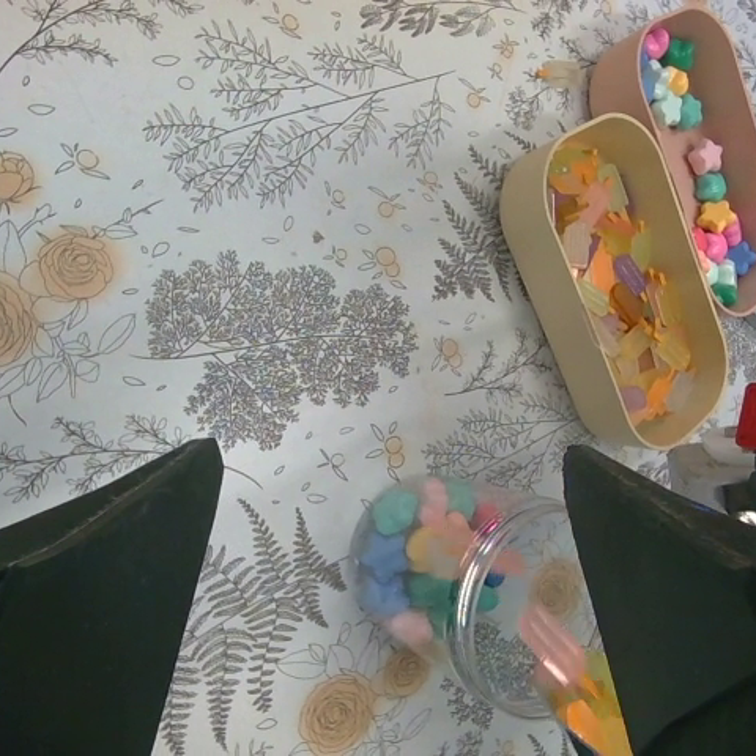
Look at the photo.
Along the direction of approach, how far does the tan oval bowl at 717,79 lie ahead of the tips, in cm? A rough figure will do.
Roughly 33 cm ahead of the tips.

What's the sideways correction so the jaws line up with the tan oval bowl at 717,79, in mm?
It's 210 mm to the right.

